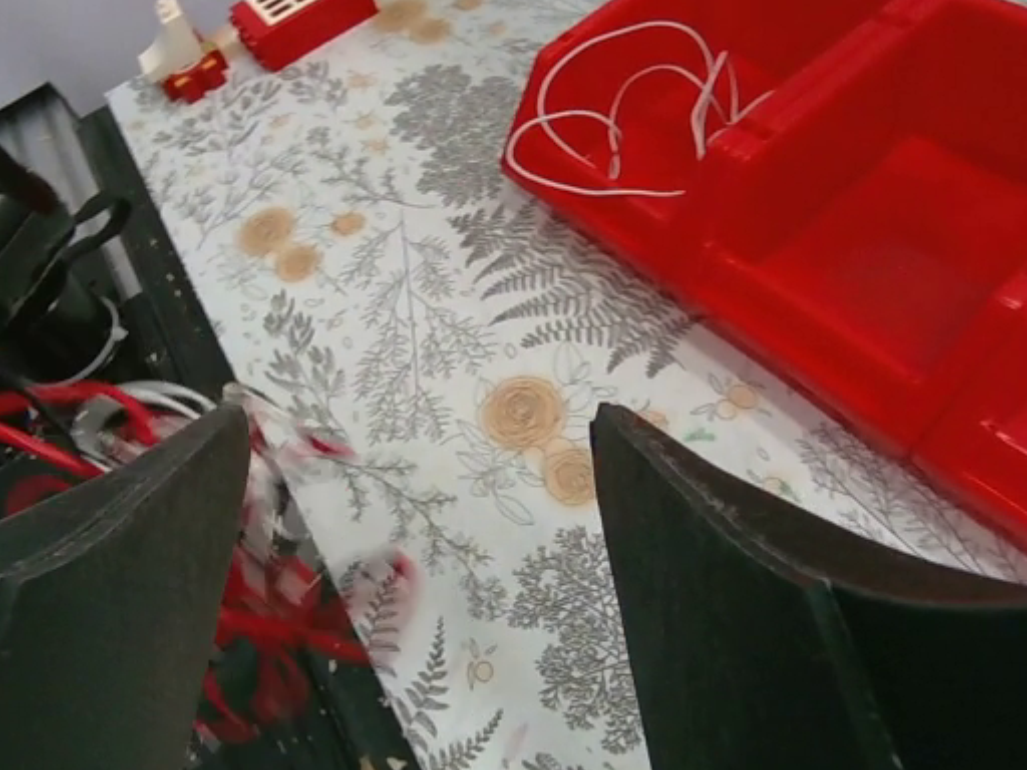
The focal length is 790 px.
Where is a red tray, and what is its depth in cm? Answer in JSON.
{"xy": [869, 233], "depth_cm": 37.6}
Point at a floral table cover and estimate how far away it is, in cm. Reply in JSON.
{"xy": [382, 283], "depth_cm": 44.4}
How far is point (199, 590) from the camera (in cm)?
11.8
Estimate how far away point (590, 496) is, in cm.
34.0
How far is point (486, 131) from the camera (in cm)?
49.4
